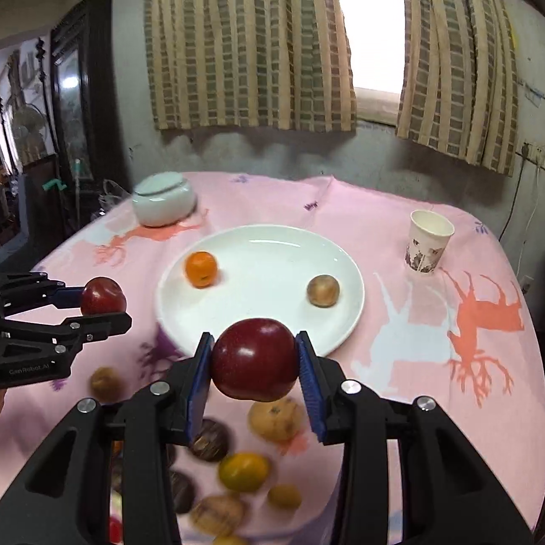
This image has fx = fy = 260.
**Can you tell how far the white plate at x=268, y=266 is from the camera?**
0.373 m

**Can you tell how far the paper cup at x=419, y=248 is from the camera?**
0.311 m

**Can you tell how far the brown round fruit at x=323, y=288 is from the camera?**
0.294 m

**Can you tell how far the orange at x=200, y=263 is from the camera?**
0.326 m

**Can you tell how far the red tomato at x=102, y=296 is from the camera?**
0.166 m

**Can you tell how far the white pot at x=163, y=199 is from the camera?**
0.462 m

